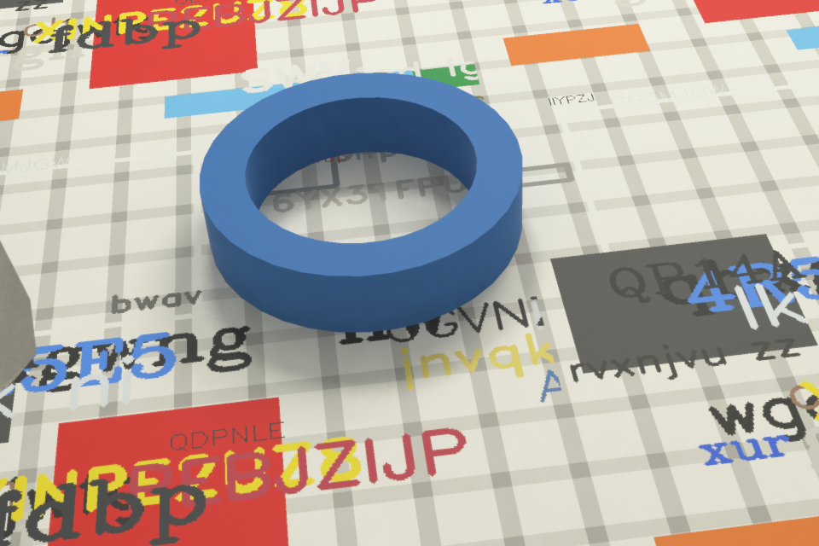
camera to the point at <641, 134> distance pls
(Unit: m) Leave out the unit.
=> 0.498
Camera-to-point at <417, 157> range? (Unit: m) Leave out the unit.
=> 0.494
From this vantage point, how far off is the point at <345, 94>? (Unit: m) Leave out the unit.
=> 0.483
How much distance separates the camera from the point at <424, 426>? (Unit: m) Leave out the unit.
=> 0.402
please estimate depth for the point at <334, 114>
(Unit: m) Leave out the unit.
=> 0.484
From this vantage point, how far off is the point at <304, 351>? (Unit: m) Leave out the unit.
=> 0.426
